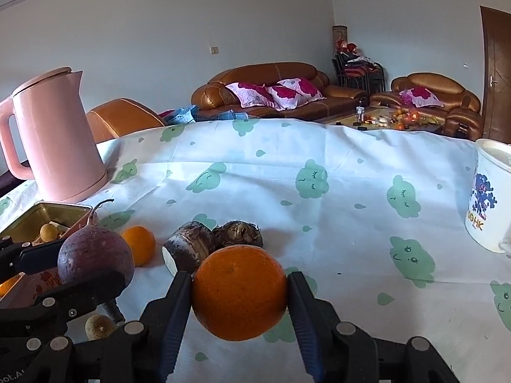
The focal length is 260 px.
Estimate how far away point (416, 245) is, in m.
0.205
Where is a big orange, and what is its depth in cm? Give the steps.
Location: (240, 283)
Edge pixels: (192, 291), (286, 294)
Span in pixels = √((286 - 192)² + (294 - 291)²) = 94 px
Physical span ≈ 4.1 cm
Depth = focal length · physical span / span in pixels = 260 · 4.1 / 94 = 11.3 cm
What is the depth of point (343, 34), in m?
3.421
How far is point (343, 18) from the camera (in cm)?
326.0
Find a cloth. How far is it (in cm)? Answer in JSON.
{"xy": [318, 187], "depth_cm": 31.6}
